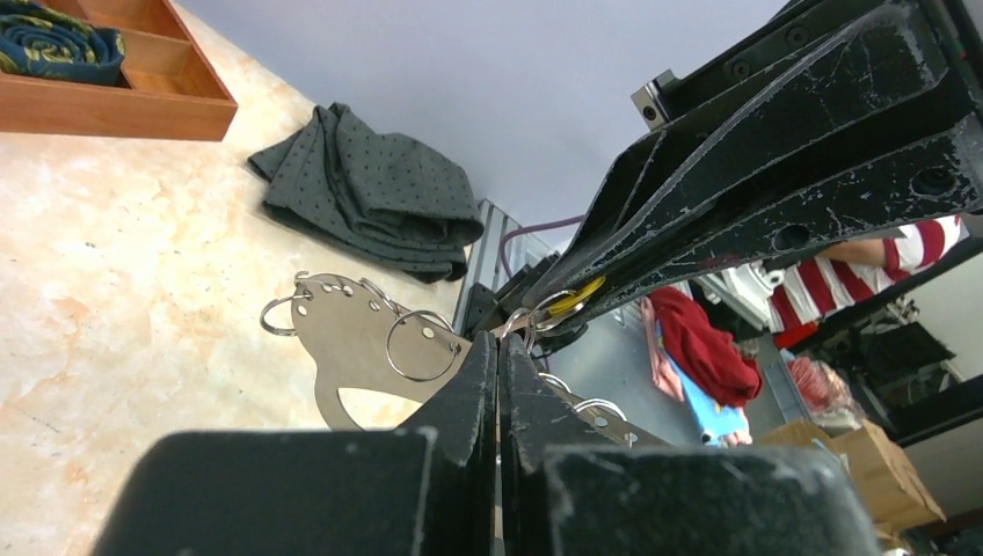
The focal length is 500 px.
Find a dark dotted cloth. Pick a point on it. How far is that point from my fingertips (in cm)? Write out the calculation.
Where the fingertips would meet: at (499, 343), depth ≈ 14.9 cm
Dark dotted cloth: at (366, 190), depth ≈ 55.4 cm
Forward = object depth − fingertip depth = 55.4 − 14.9 = 40.5 cm
Right of the fingertips ≈ -14.7 cm
Down from the fingertips ≈ -11.6 cm
Total distance = √(forward² + right² + down²) = √(40.5² + (-14.7)² + (-11.6)²) = 44.6 cm
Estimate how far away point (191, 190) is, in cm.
45.6
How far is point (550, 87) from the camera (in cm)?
68.7
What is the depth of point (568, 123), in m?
0.718
